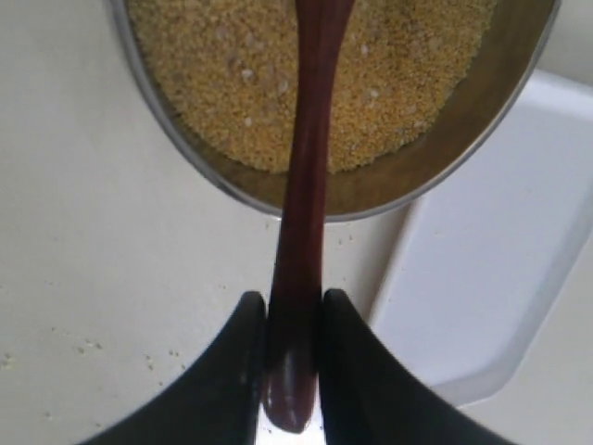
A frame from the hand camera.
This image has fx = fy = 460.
Query: How much more distant from the viewpoint is the point at <546, 217> than the point at <253, 88>? Give it in m.
Result: about 0.189 m
Query: Is the point at <392, 67> further back in the scene than the point at <126, 244>?
Result: nope
Query: is the point at <69, 37> closer than 0.3 m to the camera
Result: yep
Query: Let me know whether the point at <511, 66> is farther from the camera than 0.3 m.
Result: nope
